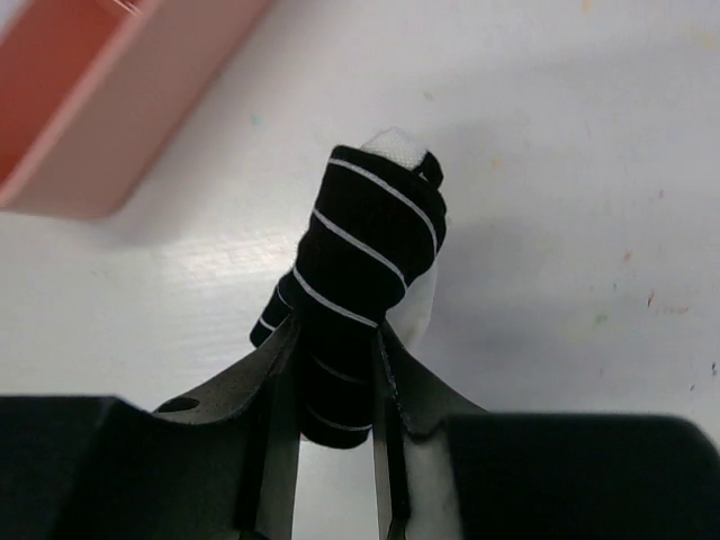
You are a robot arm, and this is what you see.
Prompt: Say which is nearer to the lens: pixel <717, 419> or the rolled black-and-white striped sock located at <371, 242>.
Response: rolled black-and-white striped sock located at <371, 242>

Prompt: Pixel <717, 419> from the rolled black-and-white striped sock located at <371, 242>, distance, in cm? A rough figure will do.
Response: 24

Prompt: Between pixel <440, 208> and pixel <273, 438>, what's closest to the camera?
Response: pixel <273, 438>

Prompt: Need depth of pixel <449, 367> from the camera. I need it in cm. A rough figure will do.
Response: 25

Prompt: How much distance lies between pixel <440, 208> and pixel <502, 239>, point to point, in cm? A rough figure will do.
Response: 14

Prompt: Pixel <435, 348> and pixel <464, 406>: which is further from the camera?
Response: pixel <435, 348>

